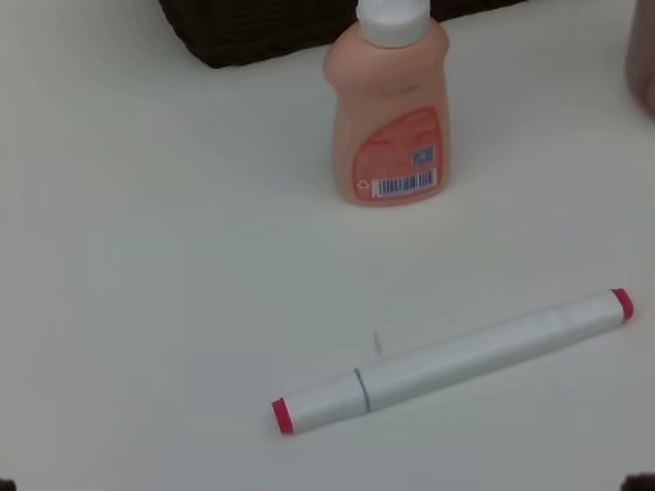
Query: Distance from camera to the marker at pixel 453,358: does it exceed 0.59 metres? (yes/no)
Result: no
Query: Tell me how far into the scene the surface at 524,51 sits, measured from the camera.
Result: The depth at the surface at 524,51 is 0.508 metres.
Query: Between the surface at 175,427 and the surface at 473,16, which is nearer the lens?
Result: Between the surface at 473,16 and the surface at 175,427, the lens is nearest to the surface at 175,427.
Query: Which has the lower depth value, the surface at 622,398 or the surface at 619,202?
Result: Comparing how far the surface at 622,398 and the surface at 619,202 are from the camera, the nearer is the surface at 622,398.
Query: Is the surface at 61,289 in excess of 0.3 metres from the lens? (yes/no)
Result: yes
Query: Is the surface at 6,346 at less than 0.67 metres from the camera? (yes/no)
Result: yes
